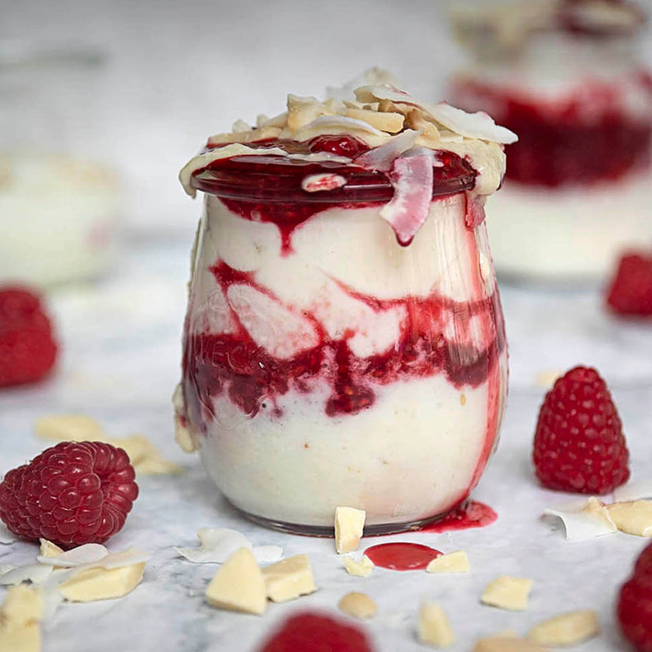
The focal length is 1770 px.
* **width of the fresh raspberry at x=580, y=436 in scene:** 0.019 m
* **length estimate for the layered dessert at x=346, y=312:** 0.091 m
* **the fresh raspberry at x=580, y=436 estimated length:** 0.028 m
* **the layered dessert at x=346, y=312 span across:** 0.063 m
* **the sliced almond at x=566, y=629 long side:** 0.013 m
* **camera range to the fresh raspberry at x=580, y=436:** 0.393 m
